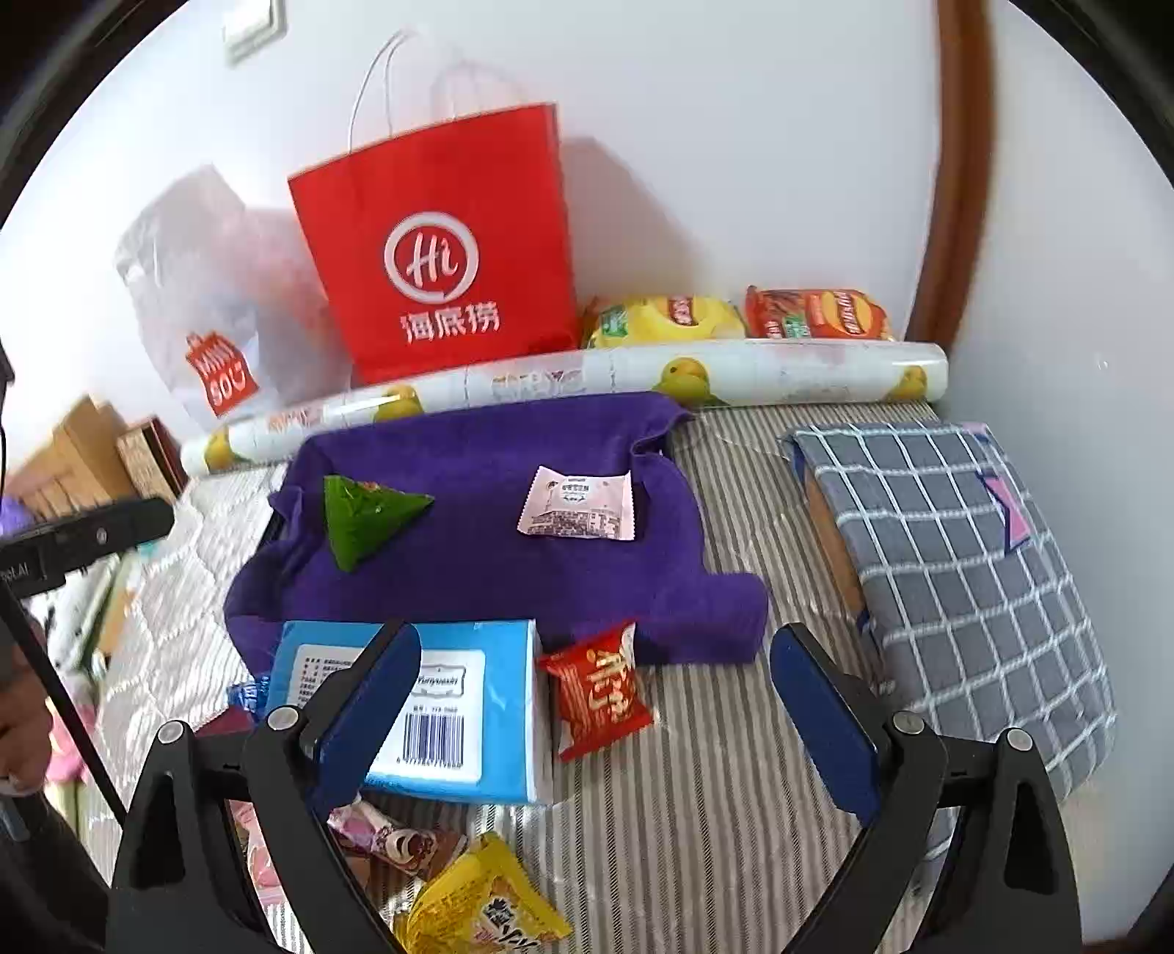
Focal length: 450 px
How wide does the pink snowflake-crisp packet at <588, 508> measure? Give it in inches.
1.7 inches.
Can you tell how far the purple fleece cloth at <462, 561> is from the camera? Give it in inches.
11.9 inches.
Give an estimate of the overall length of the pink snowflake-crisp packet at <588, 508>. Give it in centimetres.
7.5 centimetres.
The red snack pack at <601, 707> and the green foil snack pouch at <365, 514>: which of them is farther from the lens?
The green foil snack pouch.
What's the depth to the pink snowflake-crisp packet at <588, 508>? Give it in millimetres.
303 millimetres.
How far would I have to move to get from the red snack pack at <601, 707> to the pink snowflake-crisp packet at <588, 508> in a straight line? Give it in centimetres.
13.7 centimetres.
